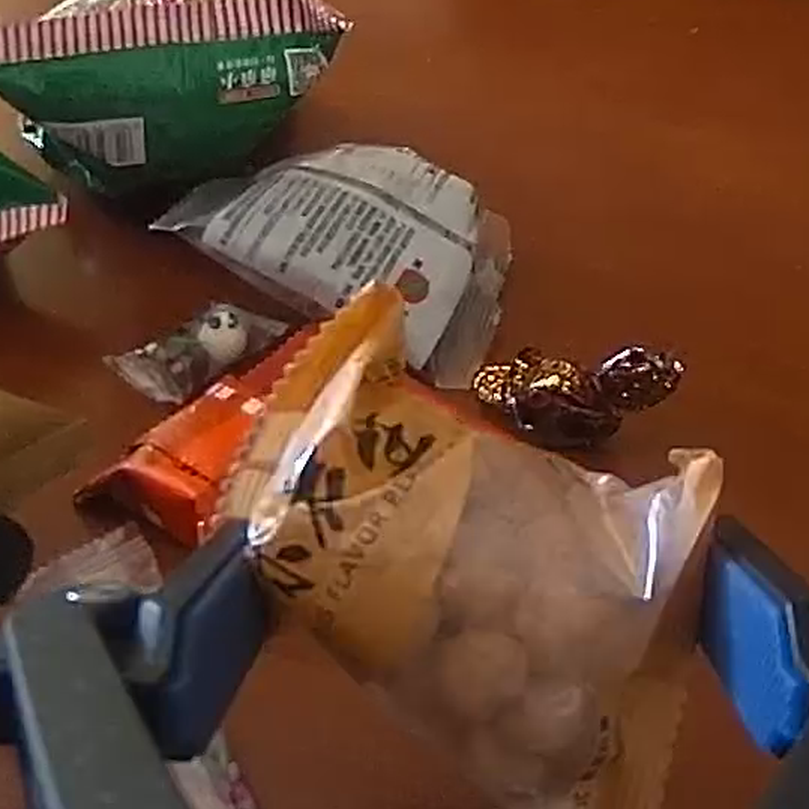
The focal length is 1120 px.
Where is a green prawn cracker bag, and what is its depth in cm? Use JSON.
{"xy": [159, 75], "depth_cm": 32.7}
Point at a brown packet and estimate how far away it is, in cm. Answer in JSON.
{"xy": [476, 577], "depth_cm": 12.0}
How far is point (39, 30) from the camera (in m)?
0.311
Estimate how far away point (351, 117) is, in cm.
43.5
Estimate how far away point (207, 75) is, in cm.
33.3
